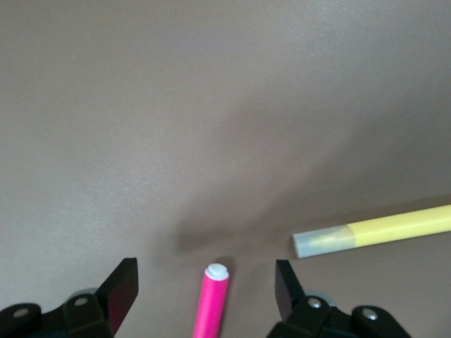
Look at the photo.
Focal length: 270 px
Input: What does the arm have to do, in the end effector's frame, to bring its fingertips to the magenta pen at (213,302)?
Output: 0.1 in to the right, then 1.1 in down, then 0.4 in forward
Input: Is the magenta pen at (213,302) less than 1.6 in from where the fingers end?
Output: yes
